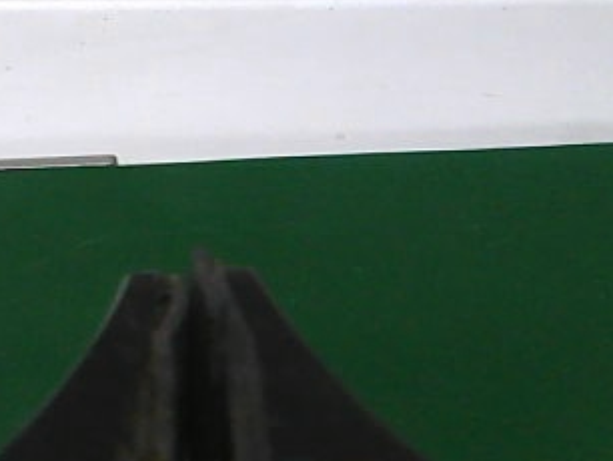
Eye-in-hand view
Next: the spot at [271, 121] or the spot at [561, 185], which is closer to the camera?
a: the spot at [561, 185] b: the spot at [271, 121]
=> a
The spot at [237, 25] or the spot at [493, 419], farther from camera?
a: the spot at [493, 419] b: the spot at [237, 25]
=> b
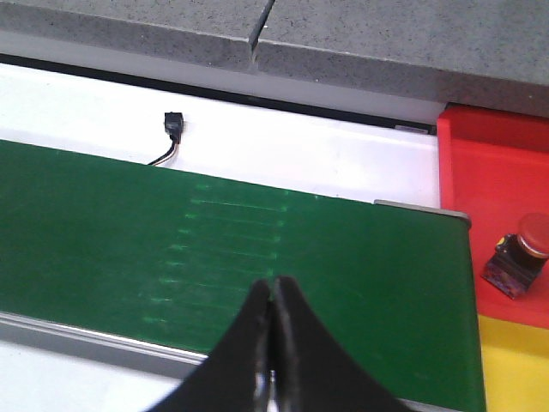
Next: the spot at [34, 221] or the spot at [391, 361], which is closer to the camera?
a: the spot at [391, 361] b: the spot at [34, 221]
=> a
The spot at [192, 160] or the spot at [340, 286], farther from camera?
a: the spot at [340, 286] b: the spot at [192, 160]
=> b
